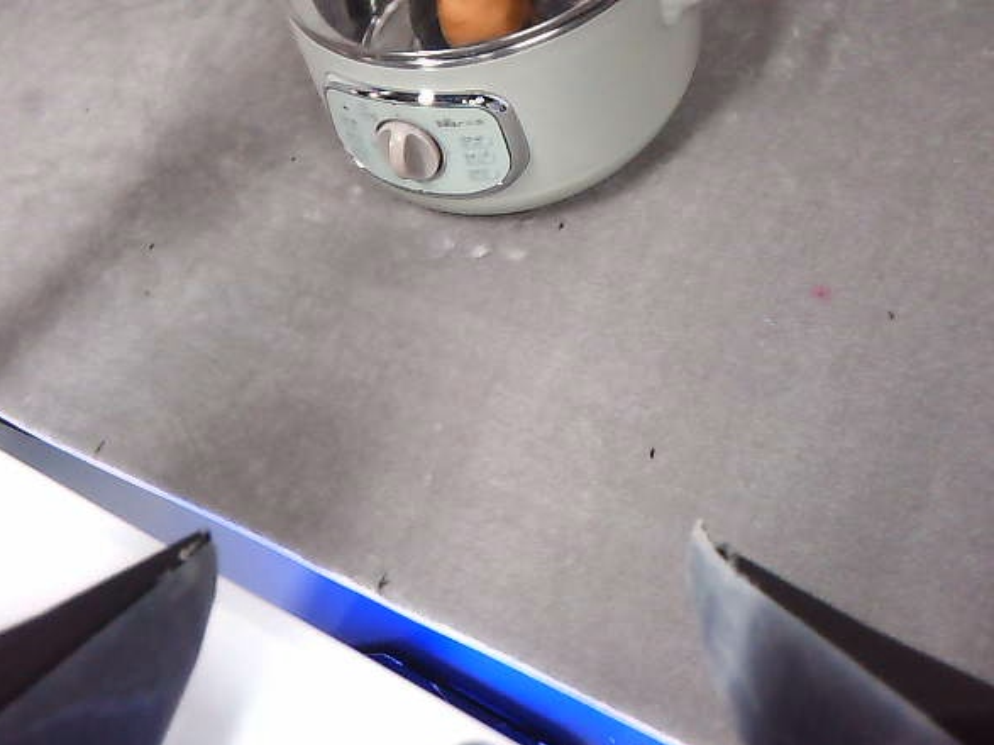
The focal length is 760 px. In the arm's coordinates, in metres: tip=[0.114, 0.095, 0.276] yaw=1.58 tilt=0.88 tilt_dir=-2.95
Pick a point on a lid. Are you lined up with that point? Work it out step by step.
Lid: pixel (402, 33)
Spot straight below the gripper: (577, 714)
Gap right in the image ≈ -0.082 m
Gap up in the image ≈ 0.402 m
Image right, in the arm's axes = (cos(yaw), sin(yaw)) = (cos(1.58), sin(1.58)) = (-0.009, 1.000)
Image up, in the arm's axes = (-sin(yaw), cos(yaw)) = (-1.000, -0.009)
Move = gap right * image right + gap up * image up = -0.082 * (-0.009, 1.000) + 0.402 * (-1.000, -0.009) = (-0.401, -0.086) m
Target = tip + move = (0.114, 0.095) + (-0.401, -0.086) = (-0.287, 0.009) m
Length of the move = sqrt((-0.401)^2 + (-0.086)^2) = 0.410 m
Lined up (within 0.02 m)? 0.410 >= 0.02, so no
